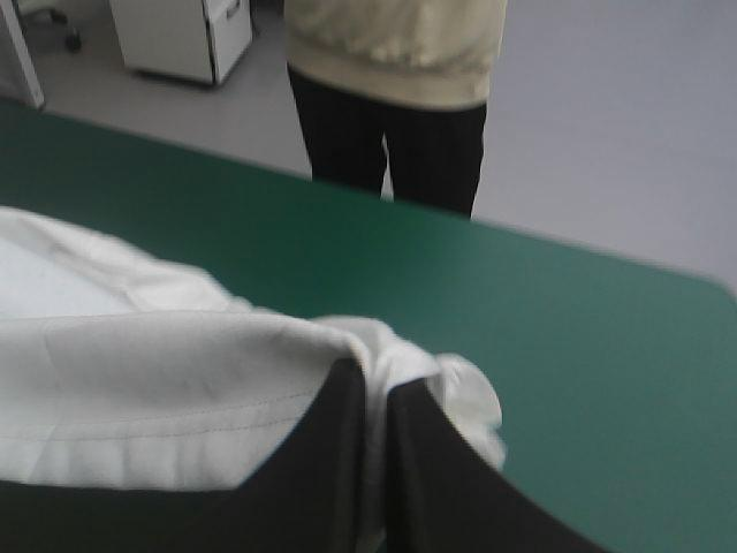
From the camera's viewpoint, the farther of the point at [259, 156] and the point at [293, 177] is the point at [259, 156].
From the camera's viewpoint, the farther of the point at [61, 66] and the point at [540, 273] is the point at [61, 66].
The point at [704, 67] has a depth from the camera of 2.23 m.
Along the camera's viewing axis, the point at [669, 106] is 2.05 m out.
In this image, the depth of the point at [609, 90] is roughly 2.10 m.
A straight line from the point at [669, 106] to the point at [61, 66] would be 2.24 m long.
